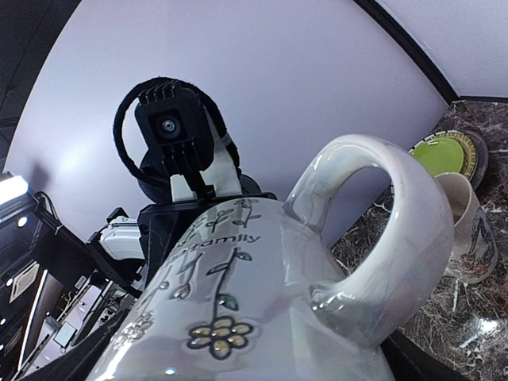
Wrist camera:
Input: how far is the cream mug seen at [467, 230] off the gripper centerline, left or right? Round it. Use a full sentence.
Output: I need to move sideways to line up with the cream mug seen at [467, 230], and the move is 0.23 m right.
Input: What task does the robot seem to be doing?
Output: It seems to be picking up or moving a mug.
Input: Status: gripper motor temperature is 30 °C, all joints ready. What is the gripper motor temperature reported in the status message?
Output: The gripper motor temperature is 30 °C.
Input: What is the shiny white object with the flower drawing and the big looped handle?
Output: It is a mug.
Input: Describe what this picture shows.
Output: A white mug with a flower design is close to the camera, with a robot arm carrying a camera behind it and another cup and some plates on a dark marbled surface to the right.
